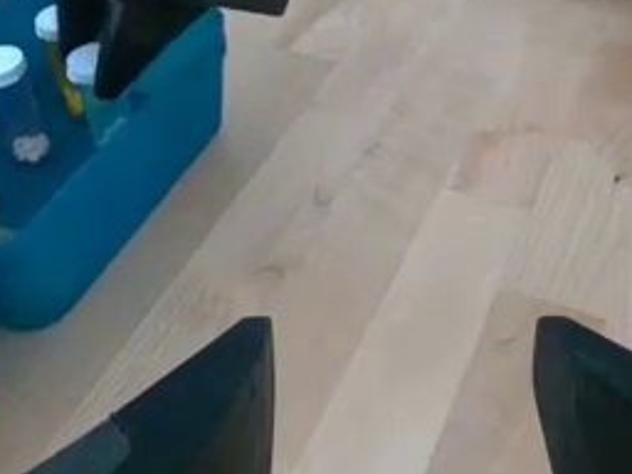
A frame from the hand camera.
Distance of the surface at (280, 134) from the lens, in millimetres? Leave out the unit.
443
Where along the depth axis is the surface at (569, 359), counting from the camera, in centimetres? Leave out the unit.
9.1
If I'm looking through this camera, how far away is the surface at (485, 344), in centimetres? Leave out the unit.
34.5
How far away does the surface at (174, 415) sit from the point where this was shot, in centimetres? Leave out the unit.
7.7
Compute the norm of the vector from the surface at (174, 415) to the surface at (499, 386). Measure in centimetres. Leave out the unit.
27.4
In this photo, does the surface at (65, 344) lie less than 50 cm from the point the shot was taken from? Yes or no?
yes
